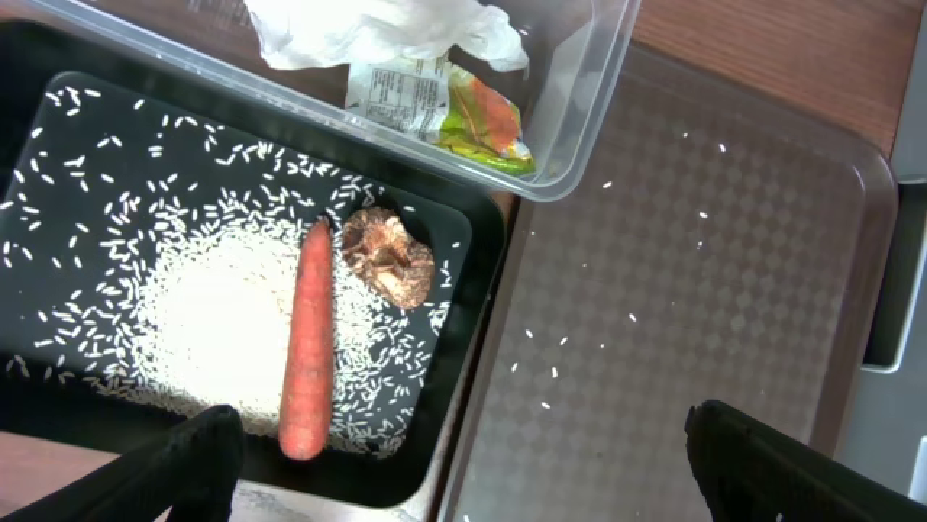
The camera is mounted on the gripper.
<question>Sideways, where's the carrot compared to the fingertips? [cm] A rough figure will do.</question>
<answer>9 to the left</answer>
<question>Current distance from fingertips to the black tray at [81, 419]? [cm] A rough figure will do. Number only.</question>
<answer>26</answer>
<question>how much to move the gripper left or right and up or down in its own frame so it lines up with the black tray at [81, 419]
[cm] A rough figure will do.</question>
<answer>20 to the left, 11 down</answer>
